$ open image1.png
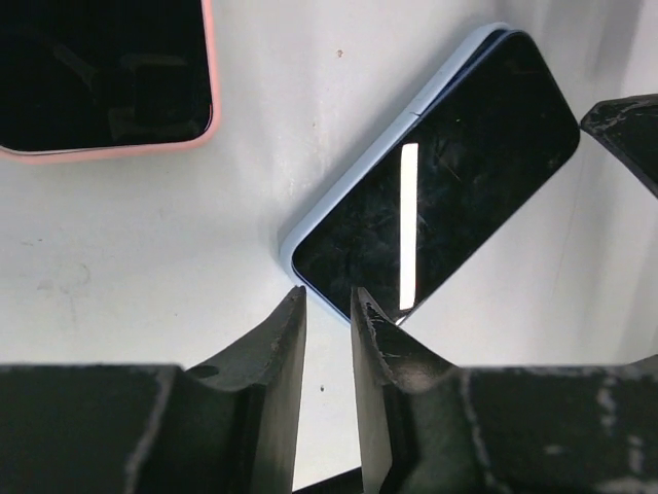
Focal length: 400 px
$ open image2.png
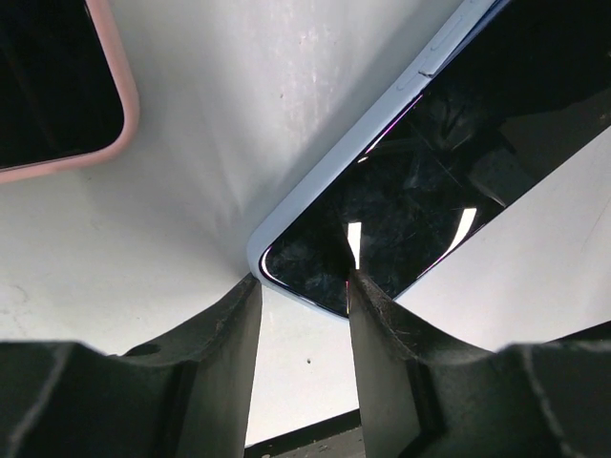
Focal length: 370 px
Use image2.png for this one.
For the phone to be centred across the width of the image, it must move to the left.
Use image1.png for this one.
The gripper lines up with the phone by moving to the right.
